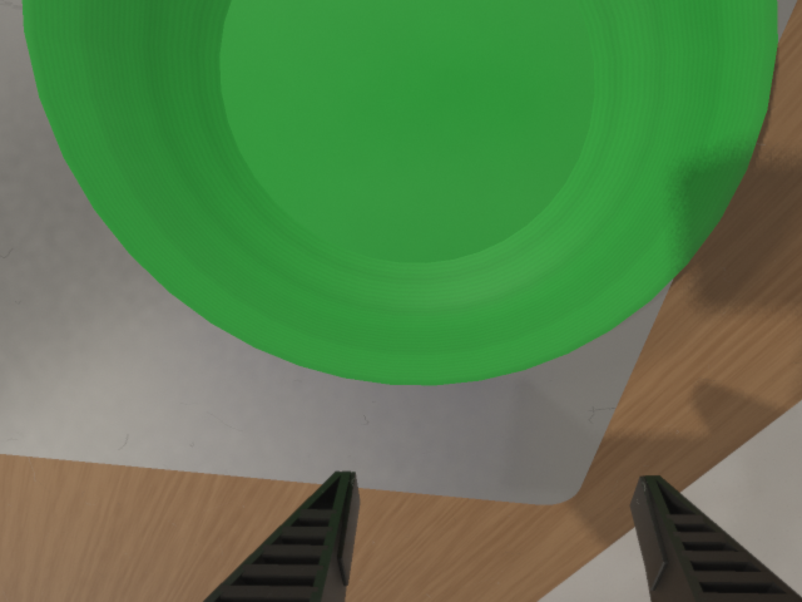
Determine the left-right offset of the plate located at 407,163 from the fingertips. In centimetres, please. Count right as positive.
-2.6
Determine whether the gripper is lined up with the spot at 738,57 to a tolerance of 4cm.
no
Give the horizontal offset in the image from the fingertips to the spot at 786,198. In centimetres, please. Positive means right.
10.6
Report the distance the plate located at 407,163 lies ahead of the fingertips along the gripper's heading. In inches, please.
4.1
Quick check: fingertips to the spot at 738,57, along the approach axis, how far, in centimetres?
8.8
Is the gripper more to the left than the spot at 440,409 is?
no
